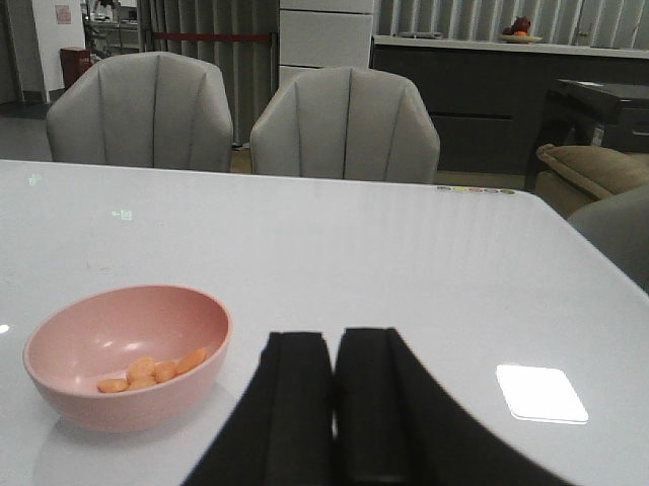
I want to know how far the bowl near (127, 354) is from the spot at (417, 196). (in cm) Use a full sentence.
The spot at (417, 196) lies at a distance from the bowl near (127, 354) of about 57.4 cm.
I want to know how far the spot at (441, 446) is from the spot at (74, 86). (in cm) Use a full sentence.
The spot at (74, 86) lies at a distance from the spot at (441, 446) of about 141.9 cm.
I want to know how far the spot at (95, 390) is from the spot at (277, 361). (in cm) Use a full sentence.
The spot at (277, 361) lies at a distance from the spot at (95, 390) of about 31.4 cm.
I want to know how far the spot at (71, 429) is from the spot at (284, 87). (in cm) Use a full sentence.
The spot at (284, 87) lies at a distance from the spot at (71, 429) of about 105.6 cm.
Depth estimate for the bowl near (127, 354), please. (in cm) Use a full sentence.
Looking through the camera, the bowl near (127, 354) is about 38.8 cm away.
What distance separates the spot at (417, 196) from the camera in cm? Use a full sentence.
The spot at (417, 196) is at a depth of 84.4 cm.
